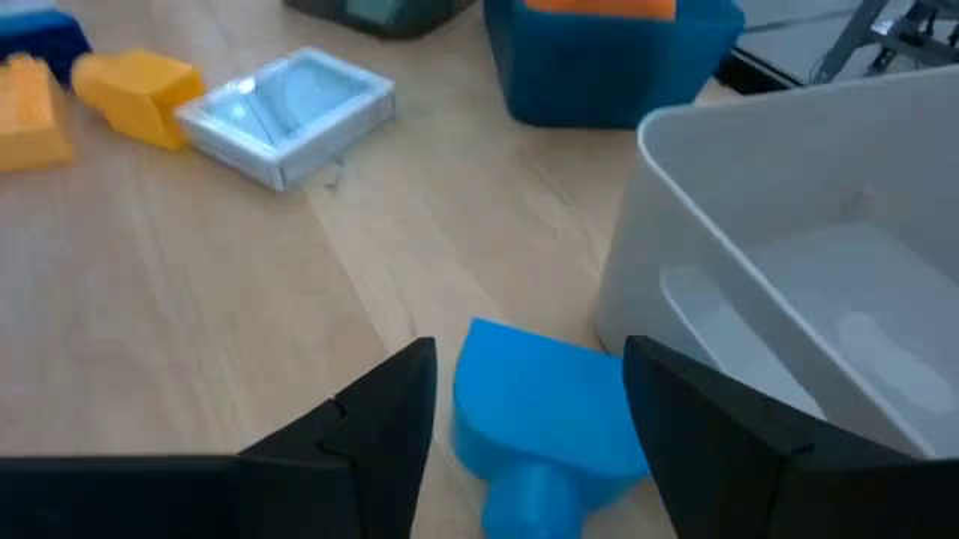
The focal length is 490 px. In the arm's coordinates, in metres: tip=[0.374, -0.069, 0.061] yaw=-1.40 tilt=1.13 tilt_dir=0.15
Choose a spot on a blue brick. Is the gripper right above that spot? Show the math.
Blue brick: pixel (543, 415)
Spot straight below the gripper: (514, 420)
Gap right in the picture ≈ 0.007 m
Gap up in the picture ≈ 0.002 m
Picture right, in the arm's axes = (cos(yaw), sin(yaw)) = (cos(-1.40), sin(-1.40)) = (0.170, -0.985)
Picture up, in the arm's axes = (-sin(yaw), cos(yaw)) = (0.985, 0.170)
Move = gap right * picture right + gap up * picture up = 0.007 * (0.170, -0.985) + 0.002 * (0.985, 0.170) = (0.003, -0.007) m
Goal = tip + move = (0.374, -0.069) + (0.003, -0.007) = (0.377, -0.076) m
Distance to move = sqrt(0.003^2 + (-0.007)^2) = 0.008 m
Lined up (within 0.02 m)? 0.008 < 0.02, so yes
